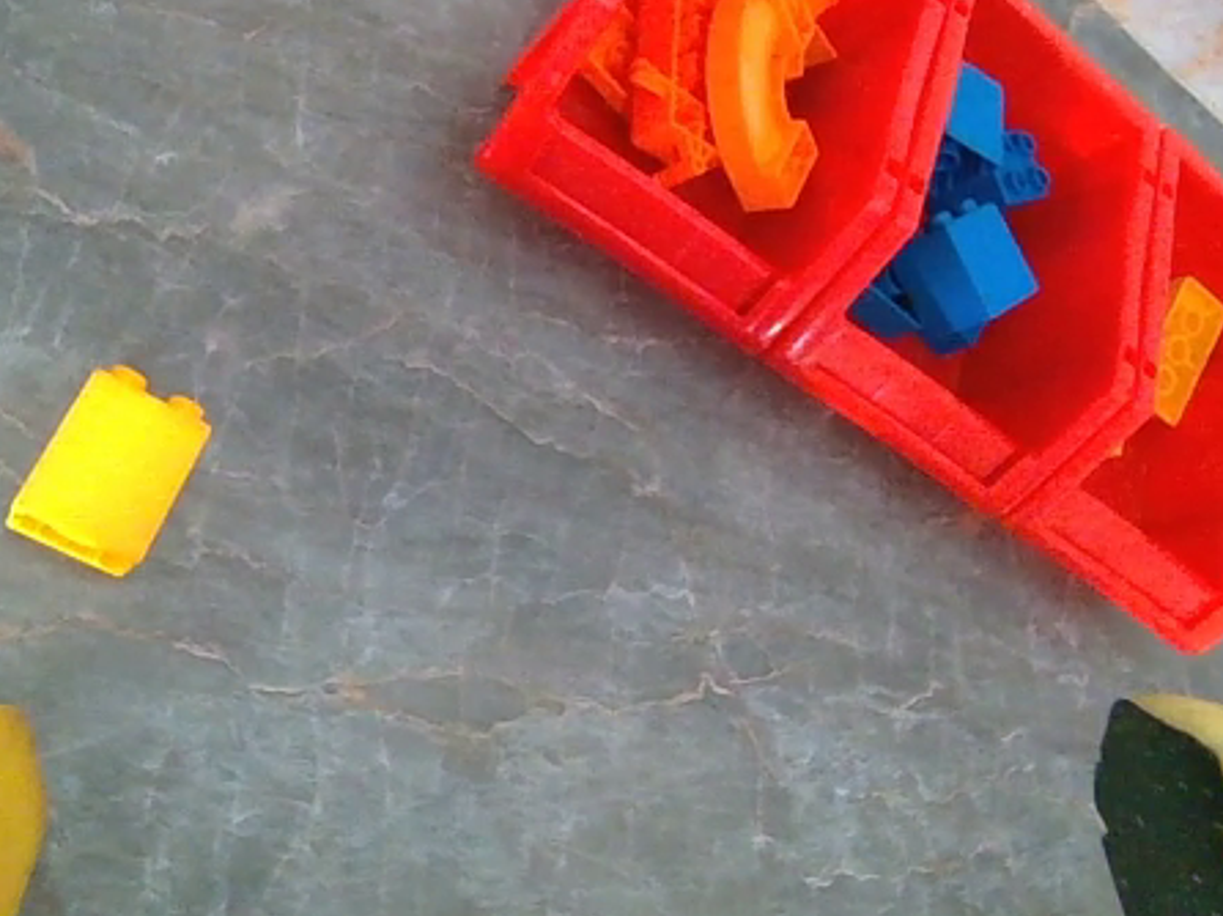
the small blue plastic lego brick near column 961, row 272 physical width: 4 cm
